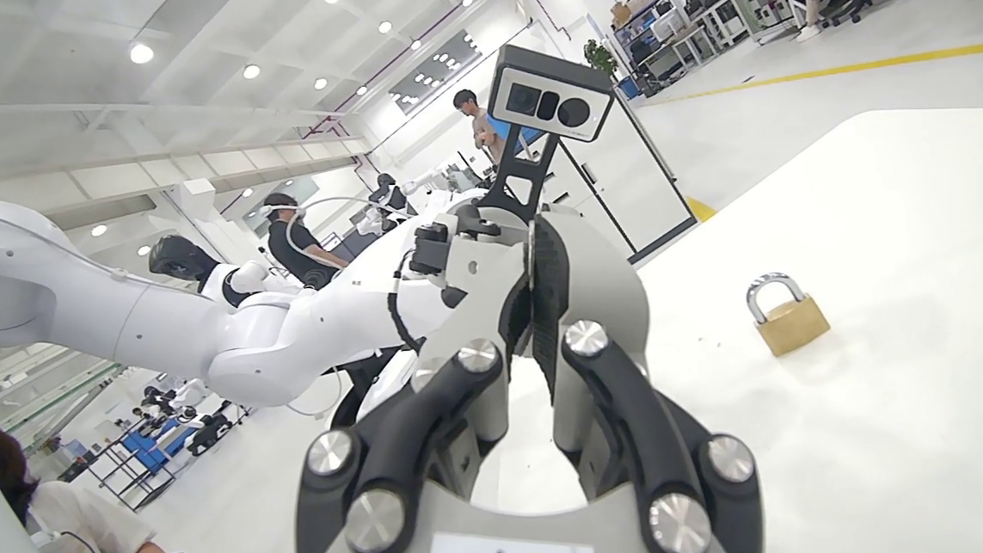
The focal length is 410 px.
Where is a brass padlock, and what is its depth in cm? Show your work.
Position in the image: (794, 324)
Opposite edges: (756, 327), (808, 295)
Apparent size = √((808 - 756)² + (327 - 295)²) = 61 px
Physical size ≈ 4.2 cm
Depth = focal length · physical size / apparent size = 410 · 4.2 / 61 = 28.2 cm
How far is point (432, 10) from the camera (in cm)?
609.0
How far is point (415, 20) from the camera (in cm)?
607.7
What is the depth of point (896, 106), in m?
1.801
